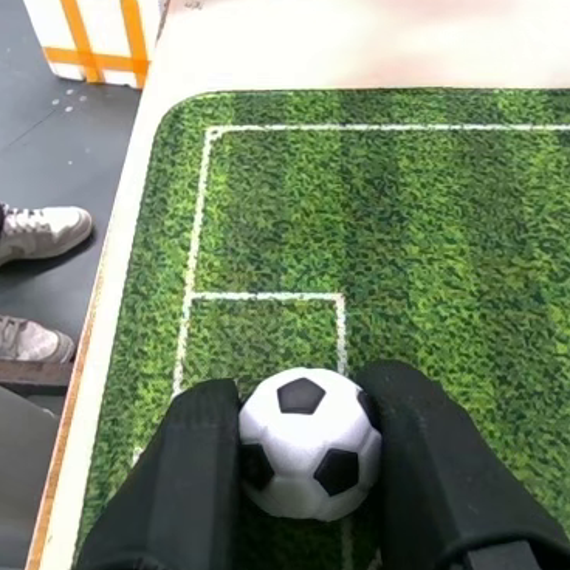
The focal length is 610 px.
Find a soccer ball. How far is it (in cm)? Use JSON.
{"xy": [312, 443], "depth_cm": 7.7}
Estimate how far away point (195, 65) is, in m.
0.151
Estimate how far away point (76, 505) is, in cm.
9.3
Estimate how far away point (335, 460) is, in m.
0.077
